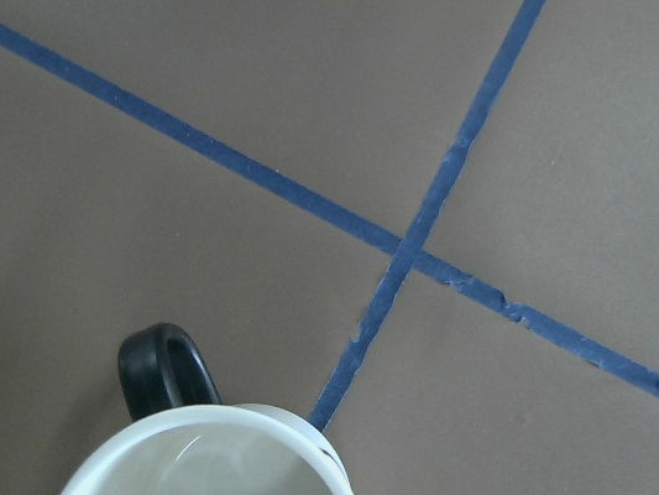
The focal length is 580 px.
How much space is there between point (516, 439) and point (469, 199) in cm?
11.0

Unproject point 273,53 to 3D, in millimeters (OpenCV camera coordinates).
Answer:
(-28, -97, 287)

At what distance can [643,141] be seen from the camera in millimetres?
278

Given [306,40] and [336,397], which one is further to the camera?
[306,40]

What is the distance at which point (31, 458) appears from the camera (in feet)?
0.824

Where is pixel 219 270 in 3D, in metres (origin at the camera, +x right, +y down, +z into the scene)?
(-0.050, 0.010, 0.266)

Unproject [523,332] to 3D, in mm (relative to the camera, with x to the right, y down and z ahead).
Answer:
(88, 39, 260)

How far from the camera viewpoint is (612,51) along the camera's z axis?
287 millimetres

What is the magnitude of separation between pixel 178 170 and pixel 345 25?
111 mm

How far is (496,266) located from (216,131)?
0.485 feet

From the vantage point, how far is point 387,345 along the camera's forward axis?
0.259 metres

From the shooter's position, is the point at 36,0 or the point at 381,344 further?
the point at 36,0

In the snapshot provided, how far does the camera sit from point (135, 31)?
0.289 m

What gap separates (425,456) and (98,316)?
0.518ft

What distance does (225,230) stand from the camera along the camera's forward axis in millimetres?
270

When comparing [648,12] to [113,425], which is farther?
[648,12]

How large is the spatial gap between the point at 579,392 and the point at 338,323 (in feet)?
0.368

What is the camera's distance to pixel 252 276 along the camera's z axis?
0.871ft

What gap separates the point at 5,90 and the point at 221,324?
6.19 inches

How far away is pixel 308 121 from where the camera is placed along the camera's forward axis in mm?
280

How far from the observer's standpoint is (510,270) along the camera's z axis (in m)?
0.265
